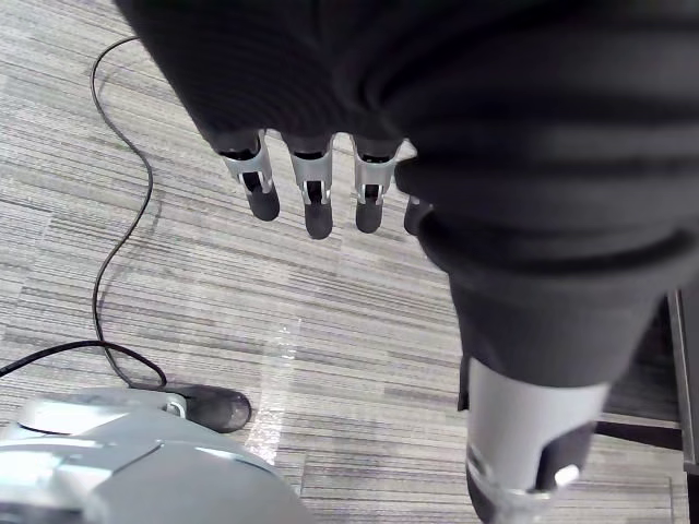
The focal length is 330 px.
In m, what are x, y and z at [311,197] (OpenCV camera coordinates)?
(-0.026, -0.043, 0.186)

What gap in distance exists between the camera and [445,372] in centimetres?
68.1

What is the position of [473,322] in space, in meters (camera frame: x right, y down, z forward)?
(0.025, 0.011, 0.072)

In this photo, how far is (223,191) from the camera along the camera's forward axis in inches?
23.42

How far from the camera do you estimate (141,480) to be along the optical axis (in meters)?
0.166

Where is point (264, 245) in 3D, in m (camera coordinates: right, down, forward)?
(-0.171, -0.052, 0.600)

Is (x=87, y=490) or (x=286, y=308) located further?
(x=286, y=308)

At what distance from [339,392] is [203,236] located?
366 millimetres

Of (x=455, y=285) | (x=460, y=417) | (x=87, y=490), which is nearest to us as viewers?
(x=455, y=285)

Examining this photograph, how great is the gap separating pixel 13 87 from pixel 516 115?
2.604 ft

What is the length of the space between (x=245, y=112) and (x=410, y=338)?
24.36 inches

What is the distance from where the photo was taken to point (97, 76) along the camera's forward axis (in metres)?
0.560

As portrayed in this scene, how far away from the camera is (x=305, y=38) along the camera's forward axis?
61 mm

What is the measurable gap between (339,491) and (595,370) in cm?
62.9

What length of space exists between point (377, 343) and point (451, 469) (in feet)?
0.952

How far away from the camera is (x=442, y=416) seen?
0.663m

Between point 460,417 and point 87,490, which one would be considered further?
point 460,417

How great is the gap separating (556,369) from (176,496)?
18.7 centimetres

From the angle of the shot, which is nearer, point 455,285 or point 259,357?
point 455,285

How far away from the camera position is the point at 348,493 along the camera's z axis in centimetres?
58.0

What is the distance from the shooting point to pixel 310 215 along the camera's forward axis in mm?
192

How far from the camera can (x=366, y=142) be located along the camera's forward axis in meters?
0.125

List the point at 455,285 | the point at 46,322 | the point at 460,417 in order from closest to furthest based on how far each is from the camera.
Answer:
the point at 455,285 < the point at 46,322 < the point at 460,417
